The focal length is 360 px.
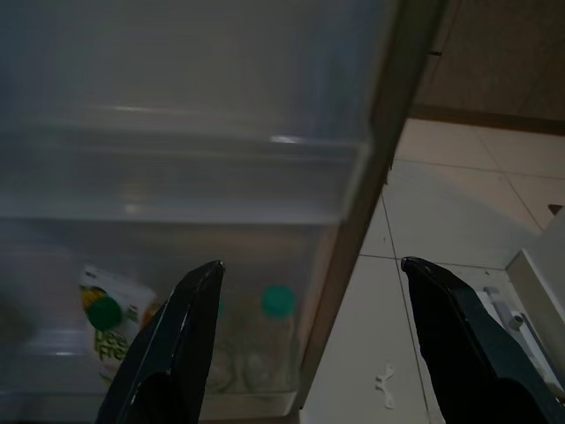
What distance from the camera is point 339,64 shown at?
0.214m

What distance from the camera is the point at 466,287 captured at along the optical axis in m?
0.088

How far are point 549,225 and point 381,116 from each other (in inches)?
36.05

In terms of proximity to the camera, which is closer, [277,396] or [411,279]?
[411,279]

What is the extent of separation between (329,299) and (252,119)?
0.787ft

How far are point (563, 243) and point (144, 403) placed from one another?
3.477 feet

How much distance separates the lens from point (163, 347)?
71 millimetres

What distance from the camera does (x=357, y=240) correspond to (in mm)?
338

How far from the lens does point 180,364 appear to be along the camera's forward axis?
0.071 metres

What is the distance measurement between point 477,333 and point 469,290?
0.016 metres

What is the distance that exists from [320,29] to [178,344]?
0.634ft

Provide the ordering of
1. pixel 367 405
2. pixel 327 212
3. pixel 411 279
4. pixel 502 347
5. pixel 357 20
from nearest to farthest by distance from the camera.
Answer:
pixel 502 347 < pixel 411 279 < pixel 357 20 < pixel 327 212 < pixel 367 405

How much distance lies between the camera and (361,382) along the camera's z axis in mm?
770

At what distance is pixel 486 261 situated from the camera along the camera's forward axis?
1.029 m

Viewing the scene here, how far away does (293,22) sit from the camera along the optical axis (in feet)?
0.670

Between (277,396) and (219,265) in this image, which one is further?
(277,396)

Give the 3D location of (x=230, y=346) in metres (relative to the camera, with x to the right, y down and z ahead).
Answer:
(-0.047, 0.131, 0.336)

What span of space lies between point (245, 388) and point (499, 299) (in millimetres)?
747

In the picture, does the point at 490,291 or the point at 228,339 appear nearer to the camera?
the point at 228,339

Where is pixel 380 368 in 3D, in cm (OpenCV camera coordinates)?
(21.9, 36.0, 79.5)

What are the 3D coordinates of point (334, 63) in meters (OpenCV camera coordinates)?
(0.032, -0.086, 0.216)

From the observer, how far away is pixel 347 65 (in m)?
0.211

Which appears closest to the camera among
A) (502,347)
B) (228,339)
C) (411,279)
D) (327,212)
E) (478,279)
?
(502,347)
